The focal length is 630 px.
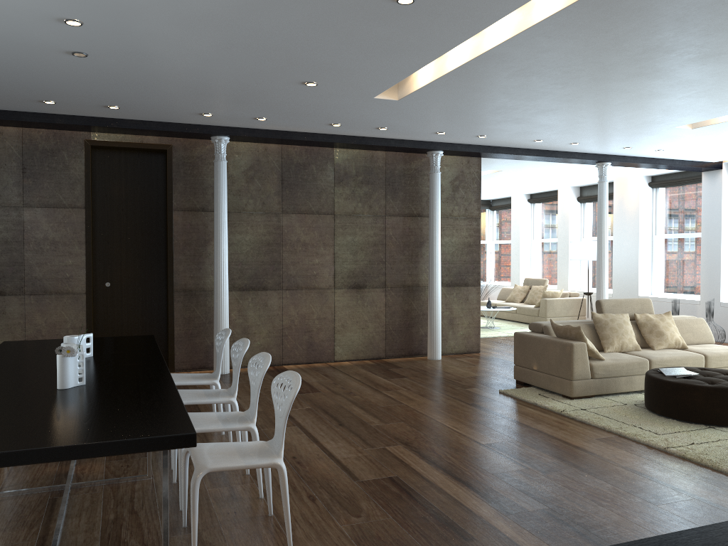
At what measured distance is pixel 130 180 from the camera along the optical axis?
307 inches

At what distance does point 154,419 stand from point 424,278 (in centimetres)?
653

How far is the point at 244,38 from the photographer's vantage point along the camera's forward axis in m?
4.48

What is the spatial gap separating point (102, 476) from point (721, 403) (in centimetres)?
483

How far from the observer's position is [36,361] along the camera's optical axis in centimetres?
429

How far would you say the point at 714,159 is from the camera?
10141 millimetres

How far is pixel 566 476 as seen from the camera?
4144mm

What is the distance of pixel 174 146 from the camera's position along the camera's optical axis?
7.74m

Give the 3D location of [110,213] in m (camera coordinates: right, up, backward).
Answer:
(-3.10, 0.73, -7.72)

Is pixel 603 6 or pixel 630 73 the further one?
pixel 630 73

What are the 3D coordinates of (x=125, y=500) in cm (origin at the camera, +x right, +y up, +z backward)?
(-142, -135, -374)

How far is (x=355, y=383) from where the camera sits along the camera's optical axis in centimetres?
716

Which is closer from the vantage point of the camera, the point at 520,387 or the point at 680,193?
the point at 520,387

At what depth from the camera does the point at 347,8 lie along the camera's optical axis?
3.95 m

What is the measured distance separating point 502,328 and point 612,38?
27.9 ft

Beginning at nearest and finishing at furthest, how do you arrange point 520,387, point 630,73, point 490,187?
point 630,73, point 520,387, point 490,187

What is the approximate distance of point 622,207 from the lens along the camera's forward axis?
12.6 meters

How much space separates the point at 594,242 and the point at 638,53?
24.6 ft

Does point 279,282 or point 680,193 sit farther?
point 680,193

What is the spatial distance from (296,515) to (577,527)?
153 cm

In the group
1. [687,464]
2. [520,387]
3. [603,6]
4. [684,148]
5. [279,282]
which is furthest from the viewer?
[684,148]

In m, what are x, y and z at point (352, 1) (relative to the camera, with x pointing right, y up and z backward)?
(-0.07, 1.65, -3.84)

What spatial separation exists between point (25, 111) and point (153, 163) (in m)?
1.55
